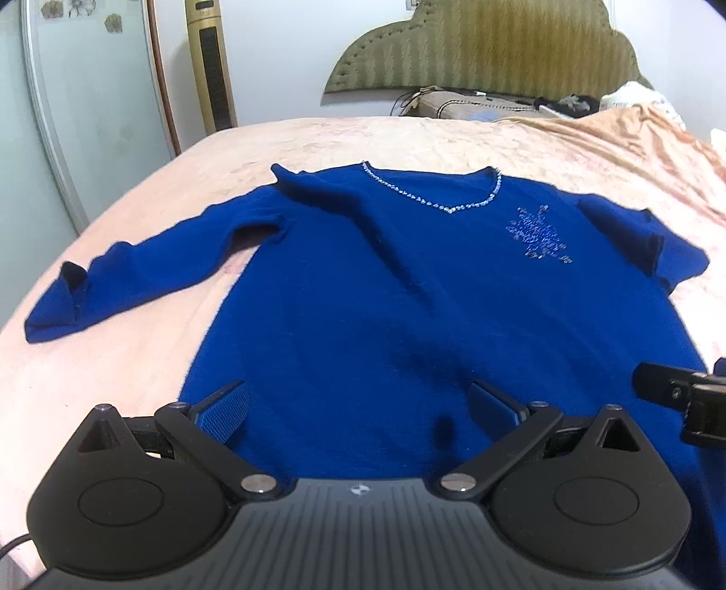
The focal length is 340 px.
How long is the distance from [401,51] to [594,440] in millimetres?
1562

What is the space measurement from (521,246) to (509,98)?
4.851 feet

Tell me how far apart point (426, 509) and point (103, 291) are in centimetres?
33.6

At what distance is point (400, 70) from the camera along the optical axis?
4.008ft

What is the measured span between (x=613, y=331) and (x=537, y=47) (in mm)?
1671

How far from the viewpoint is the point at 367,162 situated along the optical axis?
452 millimetres

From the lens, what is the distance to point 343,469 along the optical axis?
0.158 m

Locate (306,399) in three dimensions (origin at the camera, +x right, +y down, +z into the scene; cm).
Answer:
(-3.2, 5.7, 19.1)

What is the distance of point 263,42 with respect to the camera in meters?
1.097

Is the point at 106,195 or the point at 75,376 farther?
the point at 106,195

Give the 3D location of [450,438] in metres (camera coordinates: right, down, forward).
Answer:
(0.048, 0.073, 0.168)

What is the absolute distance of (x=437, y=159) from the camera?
1.569ft

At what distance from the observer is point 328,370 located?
20.6 cm

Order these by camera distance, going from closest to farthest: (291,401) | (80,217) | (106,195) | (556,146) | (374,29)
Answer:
(291,401) < (556,146) < (80,217) < (106,195) < (374,29)

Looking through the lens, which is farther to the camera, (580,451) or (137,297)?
(137,297)

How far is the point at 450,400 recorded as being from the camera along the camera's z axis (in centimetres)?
18.4

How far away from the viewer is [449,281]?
0.264m

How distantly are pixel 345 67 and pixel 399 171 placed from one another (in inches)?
44.02

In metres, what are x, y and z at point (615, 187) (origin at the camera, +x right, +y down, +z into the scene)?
(0.416, -0.186, 0.418)

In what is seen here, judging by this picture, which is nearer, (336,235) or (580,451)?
(580,451)

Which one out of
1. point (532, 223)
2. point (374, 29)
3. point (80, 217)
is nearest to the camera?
point (532, 223)

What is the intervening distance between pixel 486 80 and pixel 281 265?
153.2 cm

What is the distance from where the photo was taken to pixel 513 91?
129.0cm
